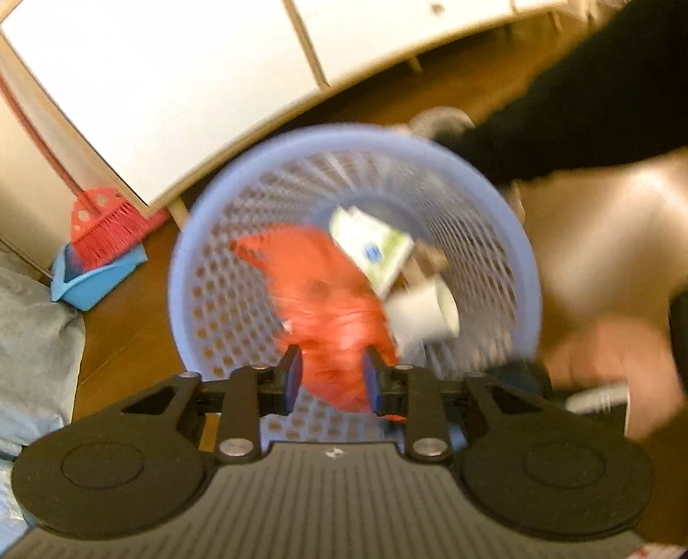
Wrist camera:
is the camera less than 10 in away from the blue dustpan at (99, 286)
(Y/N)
N
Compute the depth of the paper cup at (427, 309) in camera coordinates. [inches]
Its depth is about 11.0 in.
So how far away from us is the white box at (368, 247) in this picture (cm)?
I'd estimate 31.2 cm.
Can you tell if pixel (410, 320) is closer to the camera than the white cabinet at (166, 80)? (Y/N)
Y
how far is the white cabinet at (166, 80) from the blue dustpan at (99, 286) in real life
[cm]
About 48.0 cm.
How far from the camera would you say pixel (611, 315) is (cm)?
Somewhere near 29.8 cm.
